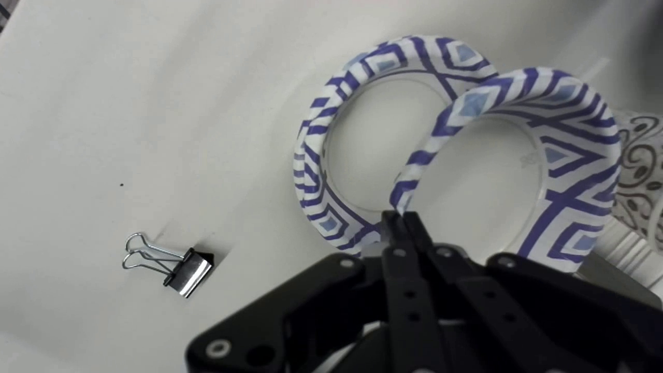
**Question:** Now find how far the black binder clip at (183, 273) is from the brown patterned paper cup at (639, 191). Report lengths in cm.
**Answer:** 29.8 centimeters

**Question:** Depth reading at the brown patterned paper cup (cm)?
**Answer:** 22.9 centimeters

